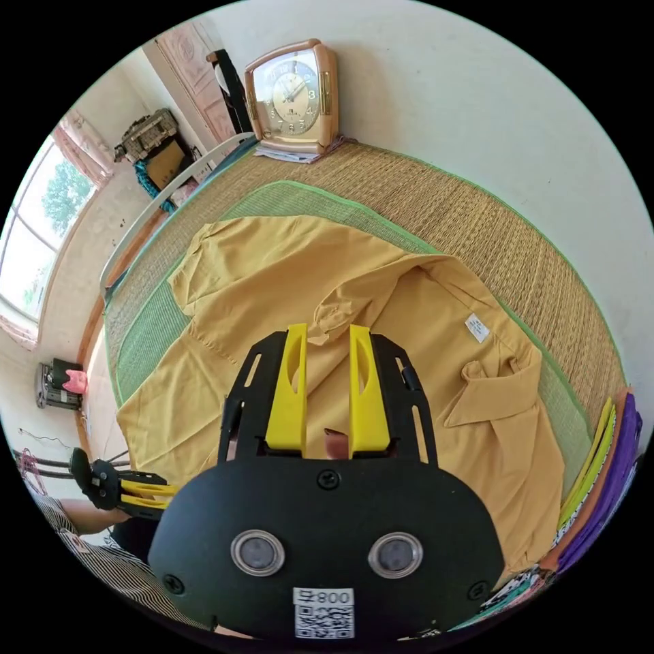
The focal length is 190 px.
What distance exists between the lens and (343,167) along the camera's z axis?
0.322 meters

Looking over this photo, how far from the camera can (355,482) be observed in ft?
0.142

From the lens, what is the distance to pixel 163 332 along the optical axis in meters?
0.280

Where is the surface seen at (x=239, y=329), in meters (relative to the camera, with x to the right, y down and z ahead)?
(-0.125, -0.003, 0.245)

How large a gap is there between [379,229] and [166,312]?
16.30 inches

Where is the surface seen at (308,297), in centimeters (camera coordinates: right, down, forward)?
(-2.8, -4.4, 24.3)

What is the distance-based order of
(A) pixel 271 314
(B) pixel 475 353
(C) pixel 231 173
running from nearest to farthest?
(B) pixel 475 353 → (A) pixel 271 314 → (C) pixel 231 173

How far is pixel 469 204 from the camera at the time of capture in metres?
0.244

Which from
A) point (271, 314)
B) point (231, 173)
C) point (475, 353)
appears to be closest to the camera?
point (475, 353)

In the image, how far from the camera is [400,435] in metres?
0.061

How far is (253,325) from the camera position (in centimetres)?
24.5

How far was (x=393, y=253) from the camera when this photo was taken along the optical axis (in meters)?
0.227

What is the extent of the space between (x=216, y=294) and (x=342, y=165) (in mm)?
376

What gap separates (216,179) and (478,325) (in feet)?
2.485

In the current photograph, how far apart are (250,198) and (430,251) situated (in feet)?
1.273

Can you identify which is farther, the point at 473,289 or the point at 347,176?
the point at 347,176

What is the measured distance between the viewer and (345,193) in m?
0.295

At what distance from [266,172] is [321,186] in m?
0.204

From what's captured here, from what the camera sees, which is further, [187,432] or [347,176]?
[347,176]

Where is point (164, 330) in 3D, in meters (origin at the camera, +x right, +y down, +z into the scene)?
(-0.314, -0.002, 0.280)

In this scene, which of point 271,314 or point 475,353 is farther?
point 271,314

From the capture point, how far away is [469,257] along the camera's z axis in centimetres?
22.5

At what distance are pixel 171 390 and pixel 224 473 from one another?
12.04 inches
